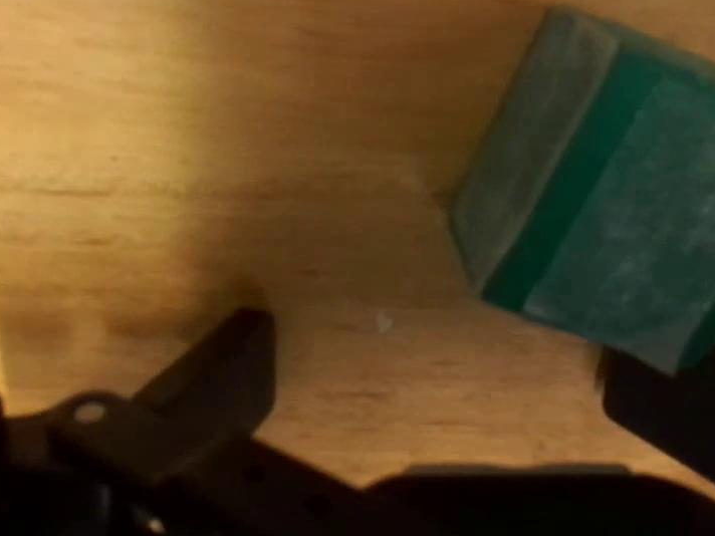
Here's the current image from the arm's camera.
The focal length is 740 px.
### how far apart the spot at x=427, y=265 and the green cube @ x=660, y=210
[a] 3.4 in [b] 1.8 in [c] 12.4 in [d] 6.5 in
b

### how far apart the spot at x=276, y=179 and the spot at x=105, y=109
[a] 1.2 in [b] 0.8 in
a

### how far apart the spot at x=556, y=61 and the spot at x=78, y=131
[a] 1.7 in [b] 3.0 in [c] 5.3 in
b

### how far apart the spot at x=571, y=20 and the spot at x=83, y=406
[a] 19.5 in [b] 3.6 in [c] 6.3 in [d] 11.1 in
b

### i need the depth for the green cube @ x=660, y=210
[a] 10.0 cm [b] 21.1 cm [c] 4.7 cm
a

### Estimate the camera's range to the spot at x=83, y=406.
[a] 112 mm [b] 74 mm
a

